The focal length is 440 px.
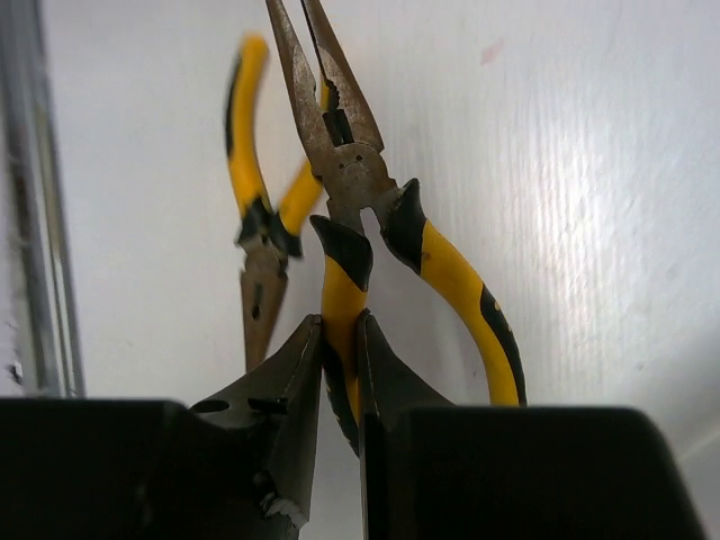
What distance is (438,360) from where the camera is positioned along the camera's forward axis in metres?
0.204

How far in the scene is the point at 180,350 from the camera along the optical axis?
0.793 feet

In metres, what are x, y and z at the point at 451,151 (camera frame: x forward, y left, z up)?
(0.195, -0.040, 0.055)

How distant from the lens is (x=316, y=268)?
0.709ft

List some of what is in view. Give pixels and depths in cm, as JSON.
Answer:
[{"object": "yellow-and-black long-nosed metal pliers", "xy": [351, 169], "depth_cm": 12.5}]

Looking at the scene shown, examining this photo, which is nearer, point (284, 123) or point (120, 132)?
point (284, 123)

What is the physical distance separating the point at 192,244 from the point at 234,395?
171 mm

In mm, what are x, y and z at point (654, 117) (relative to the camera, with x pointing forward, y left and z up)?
(173, -117, 63)

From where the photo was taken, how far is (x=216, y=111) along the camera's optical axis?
22.4cm

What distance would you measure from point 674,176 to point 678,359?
0.074 meters

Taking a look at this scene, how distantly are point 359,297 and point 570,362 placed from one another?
0.112 meters

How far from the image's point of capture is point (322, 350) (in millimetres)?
127

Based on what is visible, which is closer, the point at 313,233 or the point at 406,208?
the point at 406,208

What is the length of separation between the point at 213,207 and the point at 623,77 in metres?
0.195

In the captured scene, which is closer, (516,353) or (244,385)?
(244,385)

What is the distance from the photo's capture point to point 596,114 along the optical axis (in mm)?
178

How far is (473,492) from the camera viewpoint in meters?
0.030

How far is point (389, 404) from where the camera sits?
0.076 metres
